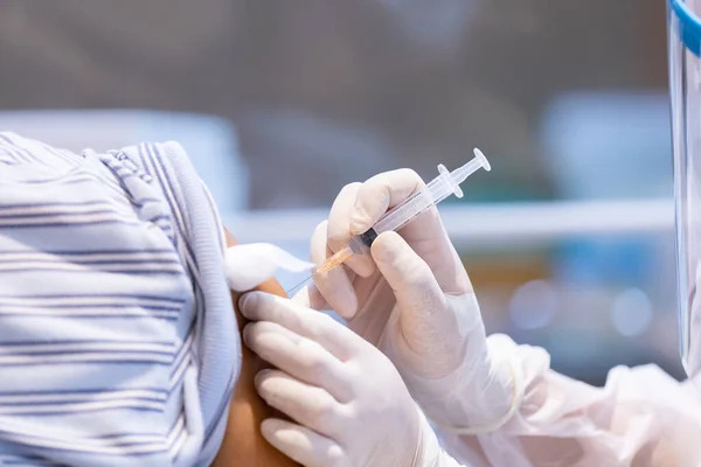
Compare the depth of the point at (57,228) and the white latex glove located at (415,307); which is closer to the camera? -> the point at (57,228)
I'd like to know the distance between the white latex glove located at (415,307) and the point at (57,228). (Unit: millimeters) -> 232 millimetres
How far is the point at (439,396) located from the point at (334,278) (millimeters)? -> 112 millimetres
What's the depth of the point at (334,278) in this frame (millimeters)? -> 652 millimetres
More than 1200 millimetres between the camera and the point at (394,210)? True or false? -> false
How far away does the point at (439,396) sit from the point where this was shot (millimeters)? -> 704 millimetres
